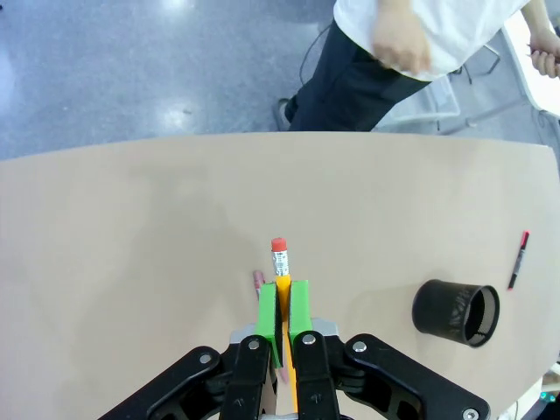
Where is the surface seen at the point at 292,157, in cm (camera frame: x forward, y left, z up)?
(36.9, -1.0, 6.9)

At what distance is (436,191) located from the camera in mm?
440

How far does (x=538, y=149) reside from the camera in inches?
22.63

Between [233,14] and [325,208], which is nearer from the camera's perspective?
[325,208]

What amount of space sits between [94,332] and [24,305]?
0.091 metres

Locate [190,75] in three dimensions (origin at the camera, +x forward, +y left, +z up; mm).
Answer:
(1239, 405, 602)

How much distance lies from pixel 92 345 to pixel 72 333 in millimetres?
26

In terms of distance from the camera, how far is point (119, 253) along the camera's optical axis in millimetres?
300

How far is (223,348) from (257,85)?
1.238 meters

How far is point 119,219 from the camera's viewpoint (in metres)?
0.302

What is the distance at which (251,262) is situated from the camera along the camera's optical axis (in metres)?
0.345

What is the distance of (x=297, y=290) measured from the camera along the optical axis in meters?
0.139

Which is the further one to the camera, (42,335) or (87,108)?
(87,108)

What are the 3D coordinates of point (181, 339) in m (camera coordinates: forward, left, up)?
(0.314, 0.111, -0.135)

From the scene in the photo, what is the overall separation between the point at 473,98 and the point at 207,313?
90.14 inches

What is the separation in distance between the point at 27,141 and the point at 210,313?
1281 millimetres

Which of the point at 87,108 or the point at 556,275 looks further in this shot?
the point at 87,108

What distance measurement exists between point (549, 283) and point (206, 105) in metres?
1.348

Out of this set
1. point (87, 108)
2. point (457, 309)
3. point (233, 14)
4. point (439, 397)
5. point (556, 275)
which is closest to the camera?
point (439, 397)

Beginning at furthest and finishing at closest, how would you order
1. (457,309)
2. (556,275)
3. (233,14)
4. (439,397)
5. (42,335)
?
1. (233,14)
2. (556,275)
3. (457,309)
4. (42,335)
5. (439,397)

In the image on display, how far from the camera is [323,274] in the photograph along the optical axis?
0.372 m

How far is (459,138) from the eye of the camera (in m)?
0.467

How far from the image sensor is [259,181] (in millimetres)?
354
